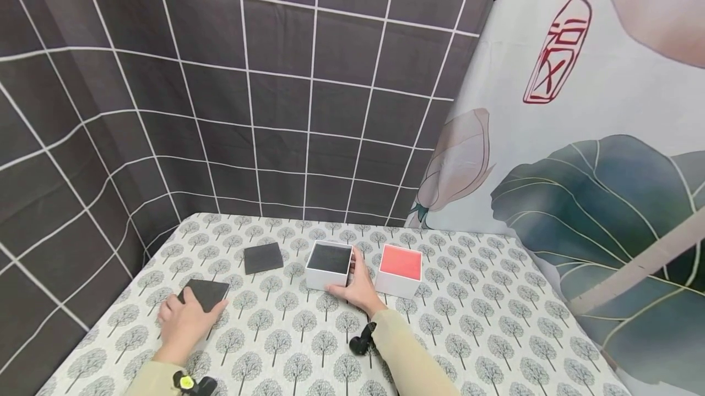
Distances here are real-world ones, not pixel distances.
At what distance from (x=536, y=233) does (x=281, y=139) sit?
75.7 cm

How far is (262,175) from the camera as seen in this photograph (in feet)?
2.220

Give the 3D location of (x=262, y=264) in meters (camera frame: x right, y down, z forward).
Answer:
(-0.210, 0.180, 0.632)

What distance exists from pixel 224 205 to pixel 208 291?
0.919 ft

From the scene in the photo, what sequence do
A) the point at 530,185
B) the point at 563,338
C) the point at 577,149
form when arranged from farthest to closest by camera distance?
the point at 530,185, the point at 577,149, the point at 563,338

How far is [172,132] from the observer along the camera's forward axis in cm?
58.8

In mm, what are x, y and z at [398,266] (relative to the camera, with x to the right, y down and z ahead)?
(108, 168, 567)

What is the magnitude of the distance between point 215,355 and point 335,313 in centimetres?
23.0

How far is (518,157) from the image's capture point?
0.651 meters

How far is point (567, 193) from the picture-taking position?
0.658 metres

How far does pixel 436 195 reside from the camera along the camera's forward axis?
70.8 cm

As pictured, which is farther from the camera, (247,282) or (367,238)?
(367,238)

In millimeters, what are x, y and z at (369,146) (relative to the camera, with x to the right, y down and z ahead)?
(51, -140, 628)

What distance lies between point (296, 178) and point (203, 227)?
0.297m

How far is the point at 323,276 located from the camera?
1.854 feet

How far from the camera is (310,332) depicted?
0.512 meters

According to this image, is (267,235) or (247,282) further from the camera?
(267,235)

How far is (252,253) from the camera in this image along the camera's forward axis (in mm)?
655

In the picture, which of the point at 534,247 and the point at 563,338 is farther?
the point at 534,247

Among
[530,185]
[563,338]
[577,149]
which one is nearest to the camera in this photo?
[563,338]

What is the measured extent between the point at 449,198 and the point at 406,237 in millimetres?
173

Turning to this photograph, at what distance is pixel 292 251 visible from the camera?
678mm

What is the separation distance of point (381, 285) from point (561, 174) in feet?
1.801
